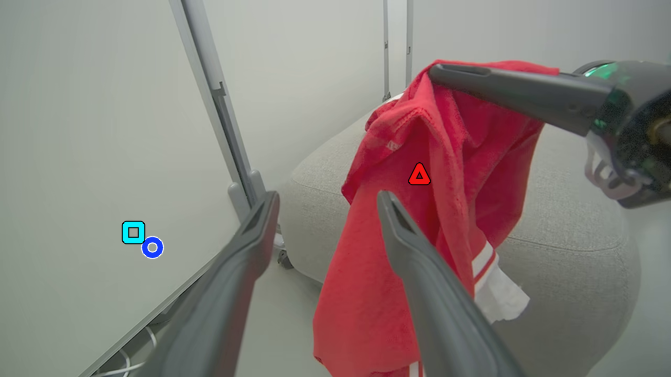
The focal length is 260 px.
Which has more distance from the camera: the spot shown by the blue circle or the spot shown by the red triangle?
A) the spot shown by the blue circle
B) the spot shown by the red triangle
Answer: A) the spot shown by the blue circle
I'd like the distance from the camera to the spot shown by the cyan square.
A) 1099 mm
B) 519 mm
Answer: B) 519 mm
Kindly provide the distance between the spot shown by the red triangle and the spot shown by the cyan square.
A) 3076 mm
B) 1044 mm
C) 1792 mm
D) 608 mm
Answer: D) 608 mm
